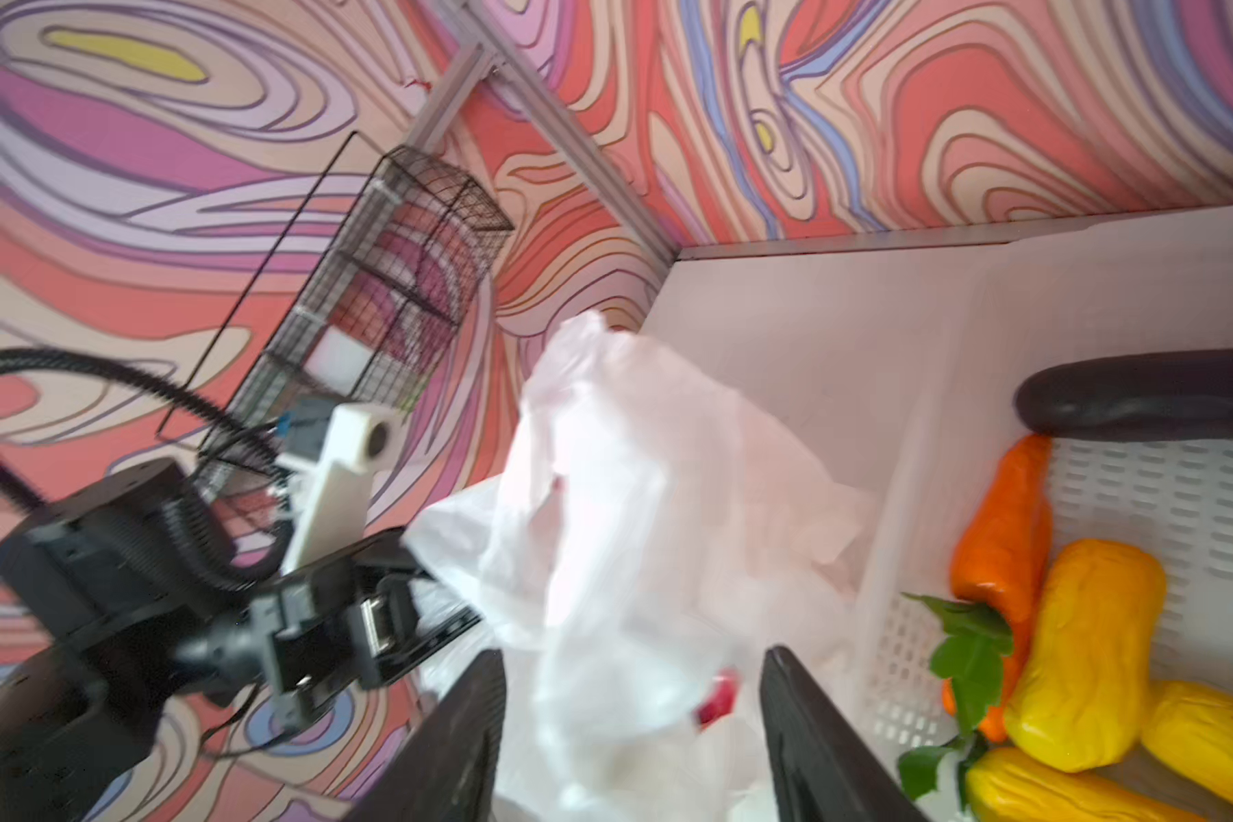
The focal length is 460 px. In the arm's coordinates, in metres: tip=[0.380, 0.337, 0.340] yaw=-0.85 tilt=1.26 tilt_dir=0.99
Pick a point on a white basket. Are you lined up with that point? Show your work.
White basket: pixel (1175, 483)
Where the gripper would land if lowered straight down: (937, 762)
Gap right in the picture ~ 0.171 m
Gap up in the picture ~ 0.120 m
Picture right, in the arm's axes = (cos(yaw), sin(yaw)) = (cos(-0.85), sin(-0.85)) = (0.660, -0.751)
Picture up, in the arm's axes = (-sin(yaw), cos(yaw)) = (0.751, 0.660)
Move = gap right * picture right + gap up * picture up = 0.171 * (0.660, -0.751) + 0.120 * (0.751, 0.660) = (0.203, -0.049) m
New position = tip + move = (0.380, 0.337) + (0.203, -0.049) = (0.583, 0.288) m
Length of the move = sqrt(0.203**2 + (-0.049)**2) = 0.209 m
Lined up (within 0.02 m)? 0.209 >= 0.02, so no
